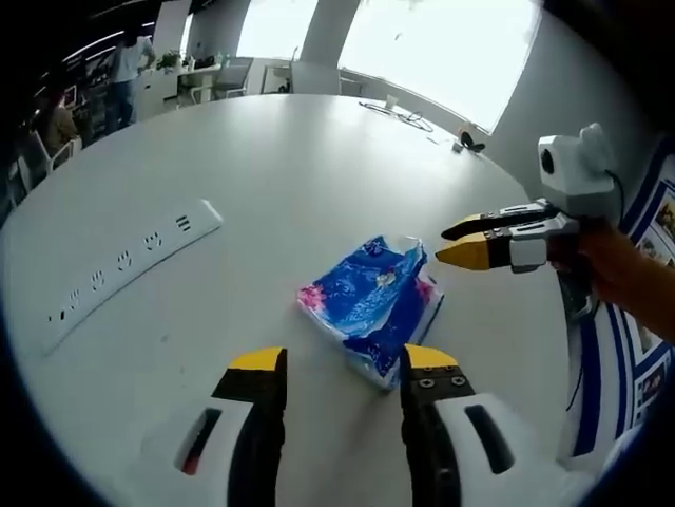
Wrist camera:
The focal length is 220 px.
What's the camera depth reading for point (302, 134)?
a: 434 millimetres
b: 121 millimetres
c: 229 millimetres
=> a: 434 millimetres
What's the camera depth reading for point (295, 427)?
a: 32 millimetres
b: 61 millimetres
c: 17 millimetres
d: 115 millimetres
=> d: 115 millimetres
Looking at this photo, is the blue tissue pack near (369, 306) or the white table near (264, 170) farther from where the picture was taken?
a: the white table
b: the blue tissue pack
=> a: the white table
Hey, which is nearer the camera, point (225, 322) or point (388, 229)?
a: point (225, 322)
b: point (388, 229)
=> a: point (225, 322)
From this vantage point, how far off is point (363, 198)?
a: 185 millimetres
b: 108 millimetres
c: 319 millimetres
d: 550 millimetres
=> c: 319 millimetres
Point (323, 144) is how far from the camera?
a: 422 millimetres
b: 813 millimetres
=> a: 422 millimetres
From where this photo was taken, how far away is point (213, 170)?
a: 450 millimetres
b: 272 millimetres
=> b: 272 millimetres
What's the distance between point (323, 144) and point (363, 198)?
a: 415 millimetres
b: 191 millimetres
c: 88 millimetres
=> b: 191 millimetres
